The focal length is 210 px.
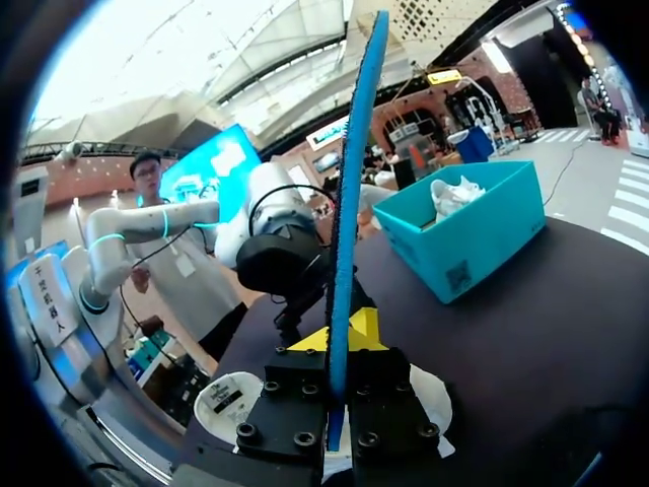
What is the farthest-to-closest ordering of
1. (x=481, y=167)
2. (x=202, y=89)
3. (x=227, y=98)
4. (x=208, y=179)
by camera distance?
(x=227, y=98) → (x=202, y=89) → (x=208, y=179) → (x=481, y=167)

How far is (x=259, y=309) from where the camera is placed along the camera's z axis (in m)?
0.80

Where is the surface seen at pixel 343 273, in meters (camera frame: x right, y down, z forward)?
(0.001, 0.007, 0.065)

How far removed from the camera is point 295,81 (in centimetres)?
465.1

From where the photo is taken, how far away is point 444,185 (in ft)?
1.72

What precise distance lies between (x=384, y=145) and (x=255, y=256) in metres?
6.80

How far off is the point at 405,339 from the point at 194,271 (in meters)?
0.97

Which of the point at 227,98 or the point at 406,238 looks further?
the point at 227,98

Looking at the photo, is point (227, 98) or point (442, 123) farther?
point (442, 123)

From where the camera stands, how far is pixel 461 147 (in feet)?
8.59

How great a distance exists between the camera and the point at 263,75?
401.3 centimetres

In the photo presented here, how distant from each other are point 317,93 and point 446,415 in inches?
277.38

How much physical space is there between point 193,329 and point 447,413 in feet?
3.51

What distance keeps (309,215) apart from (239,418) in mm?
277

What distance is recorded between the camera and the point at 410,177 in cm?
198.2

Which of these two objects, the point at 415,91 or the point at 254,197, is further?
the point at 415,91

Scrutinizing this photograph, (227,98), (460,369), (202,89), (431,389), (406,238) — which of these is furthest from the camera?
(227,98)

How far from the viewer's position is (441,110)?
4820 millimetres

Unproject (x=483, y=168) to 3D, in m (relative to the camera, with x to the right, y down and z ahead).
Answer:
(0.358, -0.200, 0.413)

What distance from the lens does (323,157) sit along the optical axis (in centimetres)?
631.7

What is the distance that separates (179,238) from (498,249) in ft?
3.90

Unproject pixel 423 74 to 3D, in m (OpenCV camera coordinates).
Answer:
(2.543, -5.259, 4.420)

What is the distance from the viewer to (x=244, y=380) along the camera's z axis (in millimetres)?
158
